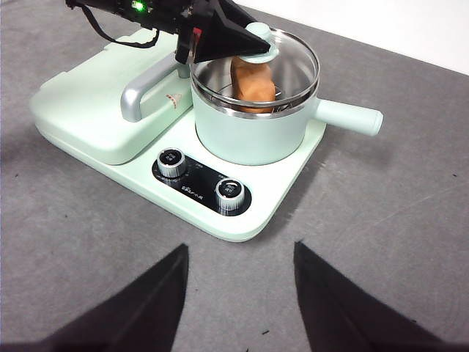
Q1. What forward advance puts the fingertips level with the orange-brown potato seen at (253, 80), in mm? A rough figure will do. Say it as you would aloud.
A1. Three hundred six millimetres

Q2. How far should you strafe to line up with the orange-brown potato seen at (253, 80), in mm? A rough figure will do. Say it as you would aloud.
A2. Fifteen millimetres right

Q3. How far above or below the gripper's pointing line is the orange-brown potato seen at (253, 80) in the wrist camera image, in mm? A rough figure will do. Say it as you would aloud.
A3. Thirty-four millimetres up

